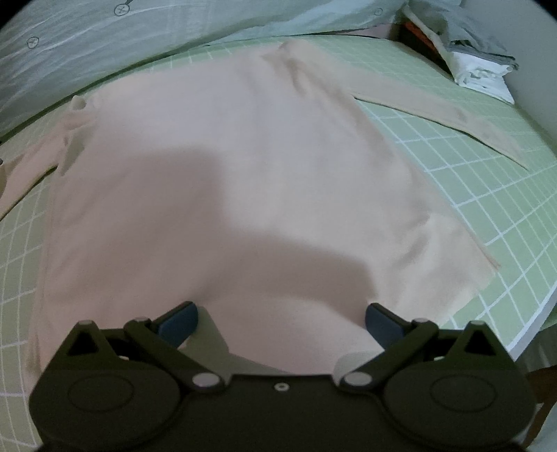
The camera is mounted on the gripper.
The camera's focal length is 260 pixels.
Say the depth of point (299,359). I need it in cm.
13.5 centimetres
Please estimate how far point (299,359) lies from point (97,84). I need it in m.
0.588 metres
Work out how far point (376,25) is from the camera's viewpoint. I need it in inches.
19.8 inches
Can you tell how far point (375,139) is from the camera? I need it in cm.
23.9 centimetres
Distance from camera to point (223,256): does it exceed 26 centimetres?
No
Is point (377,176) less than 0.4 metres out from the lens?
Yes
